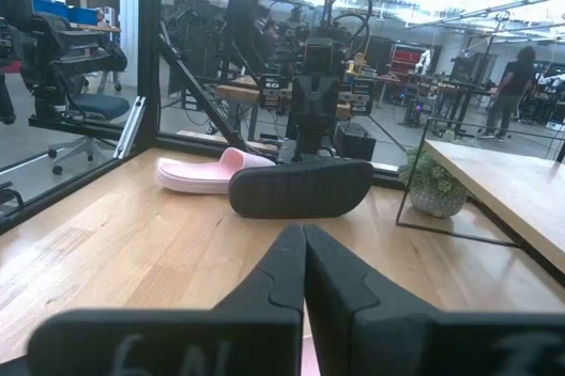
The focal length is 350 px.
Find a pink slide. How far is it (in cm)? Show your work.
Location: (201, 177)
Opposite edges: (158, 181), (273, 163)
Span in pixels = √((273 - 158)² + (181 - 163)²) = 116 px
True span ≈ 19.3 cm
Distance from the camera = focal length · true span / span in pixels = 350 · 19.3 / 116 = 58.2 cm
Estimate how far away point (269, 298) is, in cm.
6.3
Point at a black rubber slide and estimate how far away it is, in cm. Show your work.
Location: (318, 188)
Opposite edges: (300, 162), (302, 217)
Span in pixels = √((302 - 300)² + (217 - 162)²) = 55 px
True span ≈ 8.6 cm
Distance from the camera = focal length · true span / span in pixels = 350 · 8.6 / 55 = 54.7 cm
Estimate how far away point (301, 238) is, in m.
0.095
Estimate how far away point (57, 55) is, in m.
0.726
